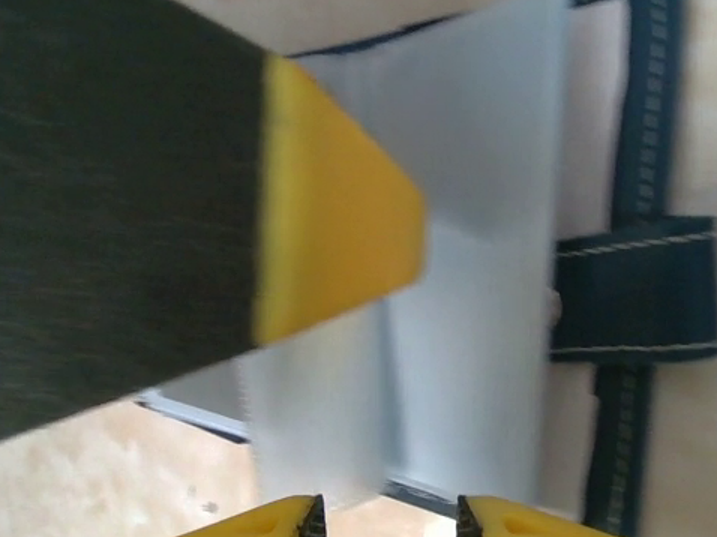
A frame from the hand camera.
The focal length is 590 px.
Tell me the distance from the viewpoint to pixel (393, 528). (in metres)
0.132 m
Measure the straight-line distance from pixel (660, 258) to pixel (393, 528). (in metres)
0.084 m
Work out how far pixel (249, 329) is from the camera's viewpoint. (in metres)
0.071 m
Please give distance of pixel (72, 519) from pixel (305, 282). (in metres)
0.208 m
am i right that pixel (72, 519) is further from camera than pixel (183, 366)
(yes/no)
Yes
